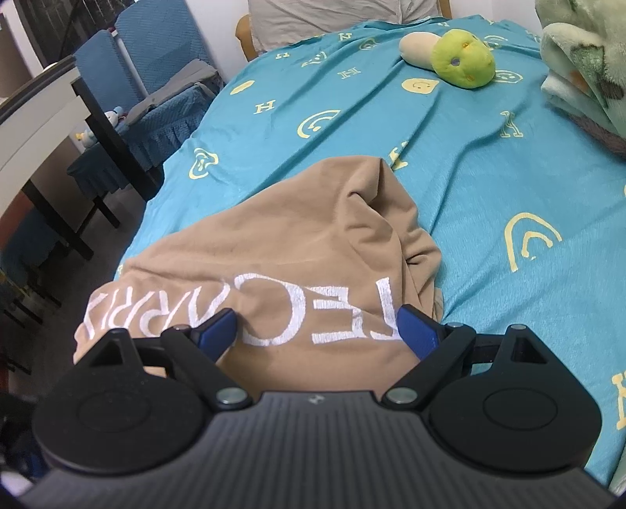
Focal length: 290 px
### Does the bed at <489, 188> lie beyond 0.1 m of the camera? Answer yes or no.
yes

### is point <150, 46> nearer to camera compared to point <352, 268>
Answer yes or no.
no

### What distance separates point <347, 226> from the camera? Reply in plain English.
From the lens, point <347, 226> is about 0.162 m away.

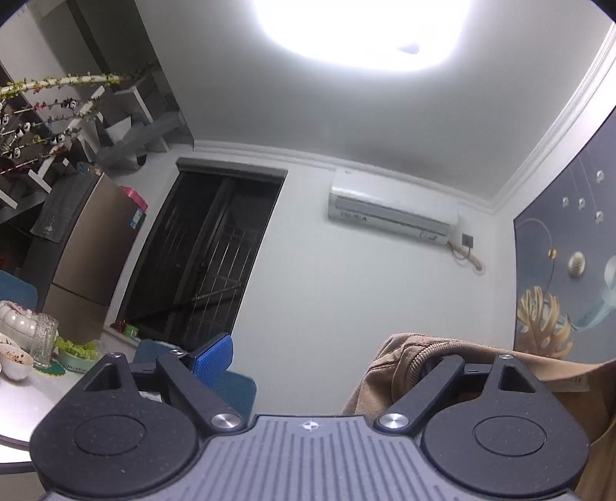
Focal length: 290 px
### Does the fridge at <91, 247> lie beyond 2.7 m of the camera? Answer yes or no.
no

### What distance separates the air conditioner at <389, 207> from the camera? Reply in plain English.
From the lens, the air conditioner at <389, 207> is about 1.634 m away.

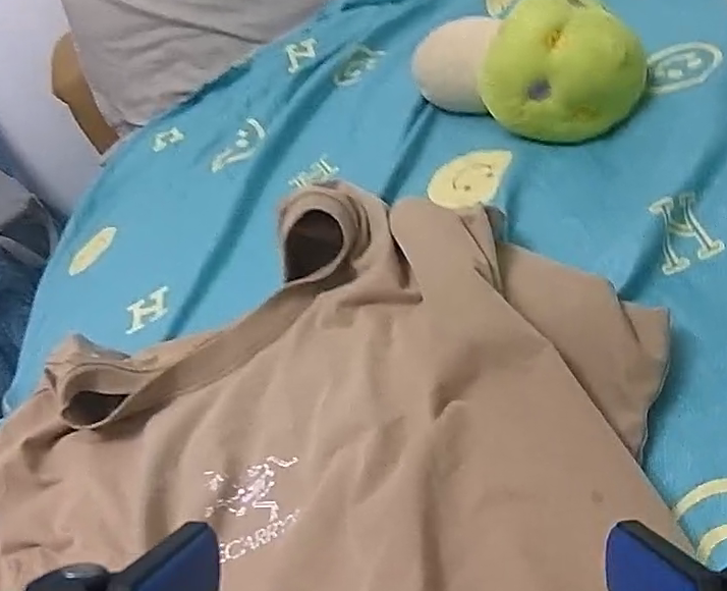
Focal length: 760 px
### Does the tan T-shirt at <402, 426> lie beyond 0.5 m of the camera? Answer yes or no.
no

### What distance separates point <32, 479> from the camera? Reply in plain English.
From the lens, point <32, 479> is about 0.443 m away.

